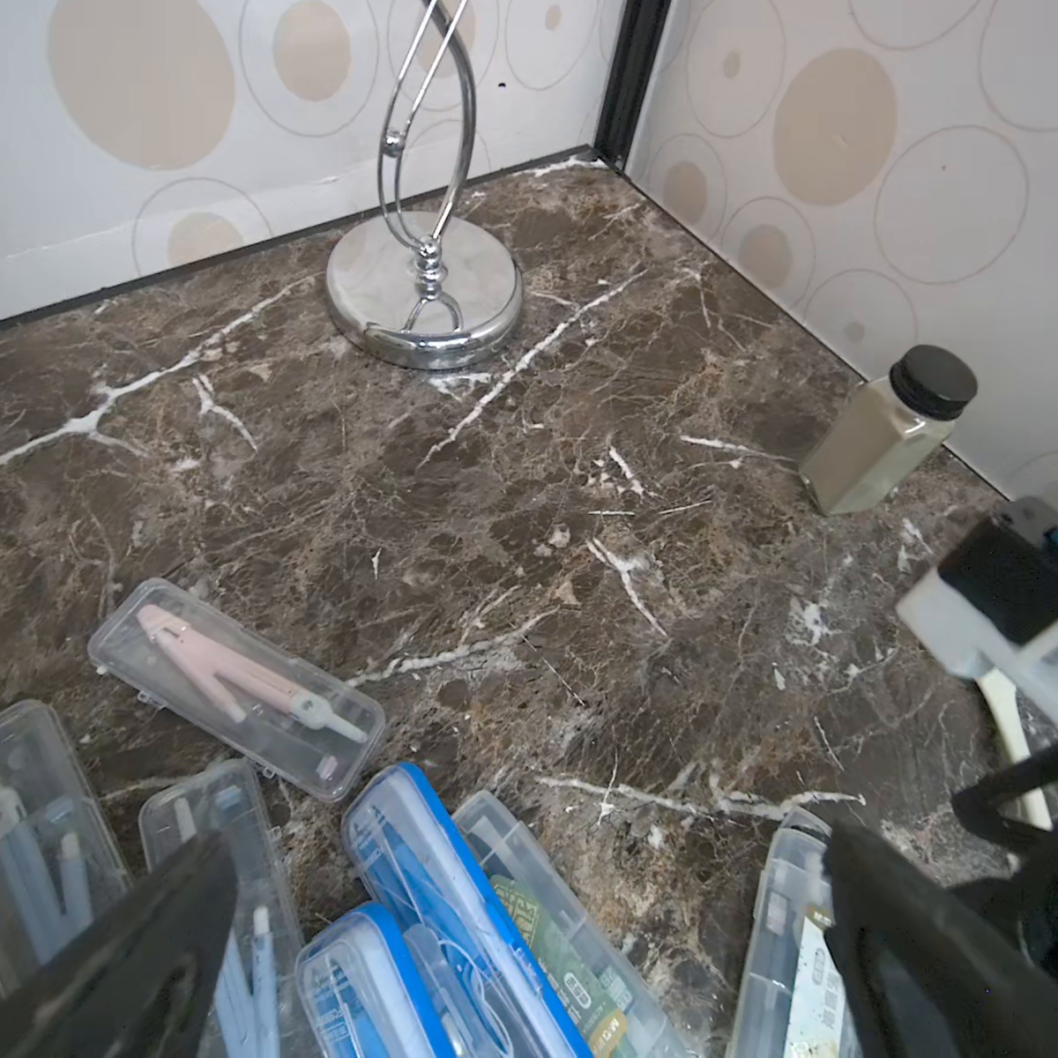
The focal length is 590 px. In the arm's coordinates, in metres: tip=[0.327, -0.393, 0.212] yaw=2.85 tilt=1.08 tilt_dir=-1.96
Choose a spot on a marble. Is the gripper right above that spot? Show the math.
Marble: at (539, 541)
Going straight down, the gripper lands at: (458, 920)
Gap right in the picture ≈ 0.039 m
Gap up in the picture ≈ 0.184 m
Picture right, in the arm's axes = (cos(yaw), sin(yaw)) = (cos(2.85), sin(2.85)) = (-0.958, 0.287)
Picture up, in the arm's axes = (-sin(yaw), cos(yaw)) = (-0.287, -0.958)
Move = gap right * picture right + gap up * picture up = 0.039 * (-0.958, 0.287) + 0.184 * (-0.287, -0.958) = (-0.090, -0.165) m
Goal = tip + move = (0.327, -0.393) + (-0.090, -0.165) = (0.237, -0.558) m
Length of the move = sqrt((-0.090)^2 + (-0.165)^2) = 0.188 m
Lined up (within 0.02 m)? 0.188 >= 0.02, so no
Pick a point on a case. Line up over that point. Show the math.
Case: at (280, 711)
Going straight down, the gripper lands at: (458, 920)
Gap right in the picture ≈ -0.085 m
Gap up in the picture ≈ 0.079 m
Picture right, in the arm's axes = (cos(yaw), sin(yaw)) = (cos(2.85), sin(2.85)) = (-0.958, 0.287)
Picture up, in the arm's axes = (-sin(yaw), cos(yaw)) = (-0.287, -0.958)
Move = gap right * picture right + gap up * picture up = -0.085 * (-0.958, 0.287) + 0.079 * (-0.287, -0.958) = (0.059, -0.100) m
Goal = tip + move = (0.327, -0.393) + (0.059, -0.100) = (0.386, -0.493) m
Length of the move = sqrt(0.059^2 + (-0.100)^2) = 0.116 m
Lined up before moving (within 0.02 m)? 0.116 >= 0.02, so no
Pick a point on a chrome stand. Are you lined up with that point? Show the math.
Chrome stand: at (427, 314)
Going straight down, the gripper lands at: (458, 920)
Gap right in the picture ≈ -0.042 m
Gap up in the picture ≈ 0.334 m
Picture right, in the arm's axes = (cos(yaw), sin(yaw)) = (cos(2.85), sin(2.85)) = (-0.958, 0.287)
Picture up, in the arm's axes = (-sin(yaw), cos(yaw)) = (-0.287, -0.958)
Move = gap right * picture right + gap up * picture up = -0.042 * (-0.958, 0.287) + 0.334 * (-0.287, -0.958) = (-0.056, -0.332) m
Goal = tip + move = (0.327, -0.393) + (-0.056, -0.332) = (0.271, -0.725) m
Length of the move = sqrt((-0.056)^2 + (-0.332)^2) = 0.337 m
Lined up (within 0.02 m)? 0.337 >= 0.02, so no
